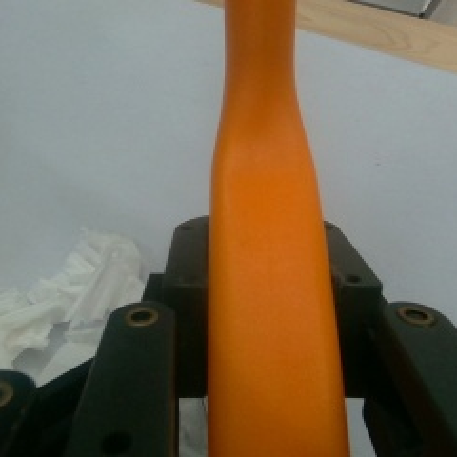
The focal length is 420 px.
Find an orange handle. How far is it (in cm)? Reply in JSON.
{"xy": [277, 414], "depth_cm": 6.4}
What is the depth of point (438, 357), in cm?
6.1
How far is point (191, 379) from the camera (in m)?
0.079
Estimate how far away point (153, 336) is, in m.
0.067
